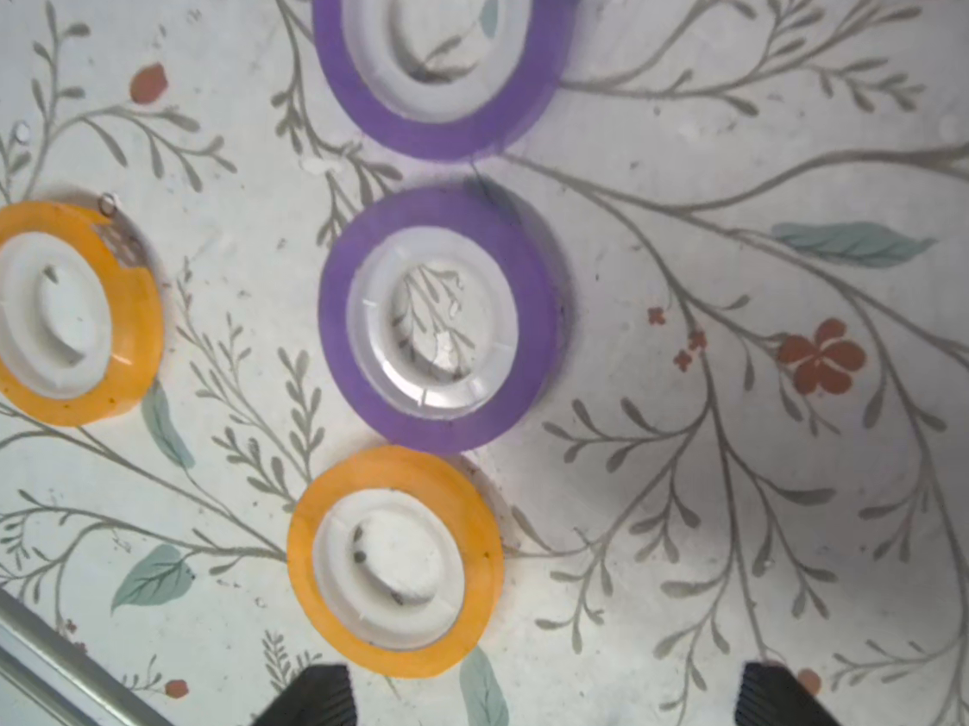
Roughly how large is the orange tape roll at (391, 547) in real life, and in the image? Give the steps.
Actual size ≈ 5.4 cm
Edge pixels: (335, 467), (462, 658)
Size in pixels = sqrt((462 - 335)^2 + (658 - 467)^2) = 229 px
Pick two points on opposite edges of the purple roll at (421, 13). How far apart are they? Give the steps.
Actual size ≈ 5.5 cm
Edge pixels: (312, 13), (574, 13)
Size in pixels = 574 - 312 = 262 px
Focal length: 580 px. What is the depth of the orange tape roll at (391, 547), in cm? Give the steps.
Depth = focal length * actual size / size in pixels = 580 * 5.4 / 229 = 13.7 cm
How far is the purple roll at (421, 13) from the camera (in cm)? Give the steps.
Depth = focal length * actual size / size in pixels = 580 * 5.5 / 262 = 12.2 cm
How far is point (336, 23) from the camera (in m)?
0.121
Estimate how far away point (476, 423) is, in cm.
13.0
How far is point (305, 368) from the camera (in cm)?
14.6
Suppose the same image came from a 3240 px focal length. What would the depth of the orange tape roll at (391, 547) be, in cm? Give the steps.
Depth = focal length * actual size / size in pixels = 3240 * 5.4 / 229 = 76.4 cm
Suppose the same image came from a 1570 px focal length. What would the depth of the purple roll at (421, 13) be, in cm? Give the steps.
Depth = focal length * actual size / size in pixels = 1570 * 5.5 / 262 = 33.0 cm
